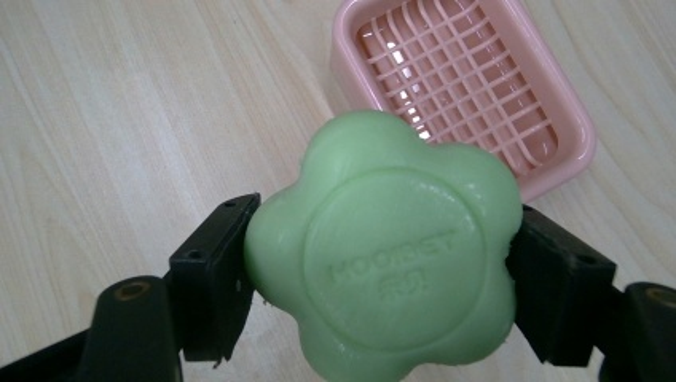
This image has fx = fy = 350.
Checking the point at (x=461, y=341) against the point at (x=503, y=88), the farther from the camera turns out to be the point at (x=503, y=88).
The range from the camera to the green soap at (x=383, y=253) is 62 millimeters.
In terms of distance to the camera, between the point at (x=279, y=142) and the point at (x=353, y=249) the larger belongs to the point at (x=279, y=142).
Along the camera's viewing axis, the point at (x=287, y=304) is 67 millimeters out.
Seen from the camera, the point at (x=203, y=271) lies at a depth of 63 millimeters.
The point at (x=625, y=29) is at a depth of 187 millimeters.
